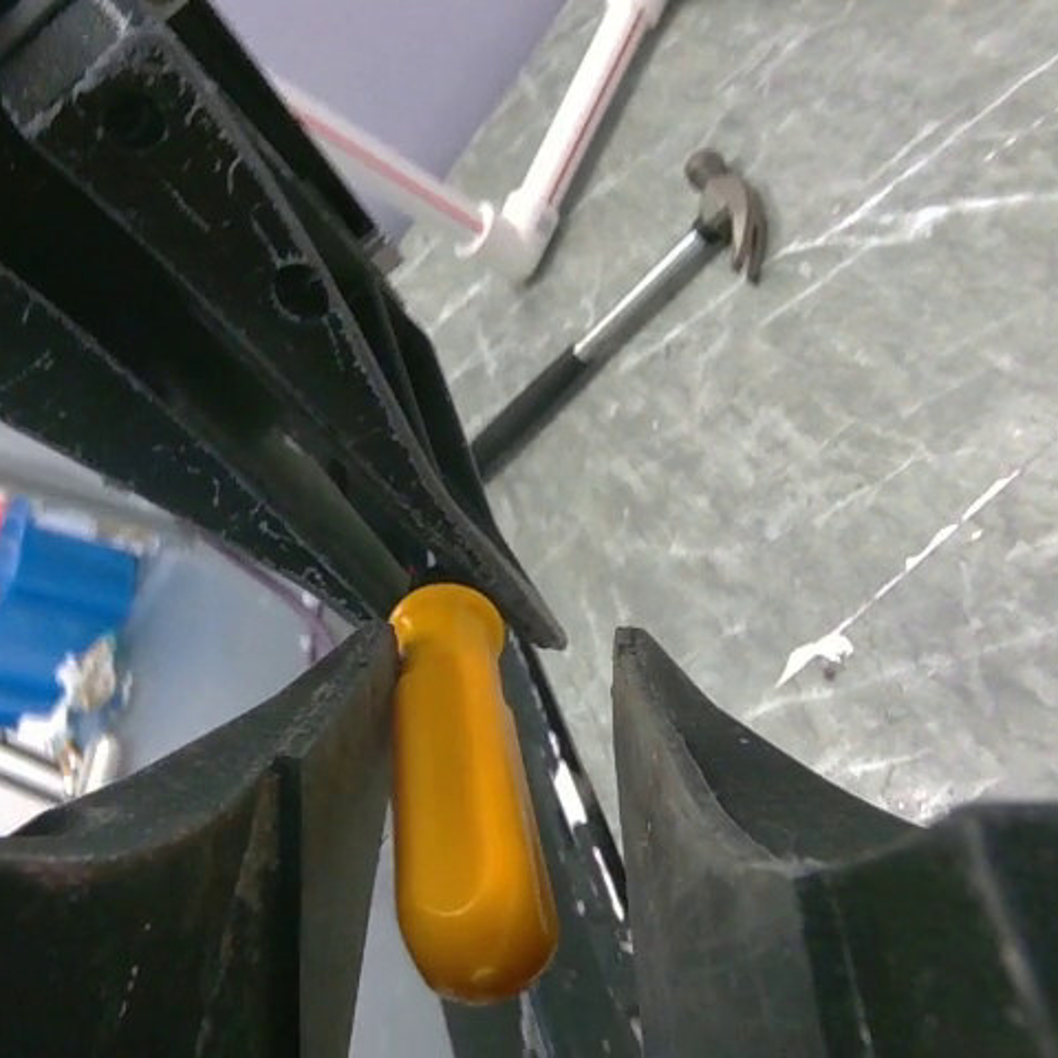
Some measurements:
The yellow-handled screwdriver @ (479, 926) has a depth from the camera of 9.6 cm.
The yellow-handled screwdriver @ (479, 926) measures 1.6 cm across.
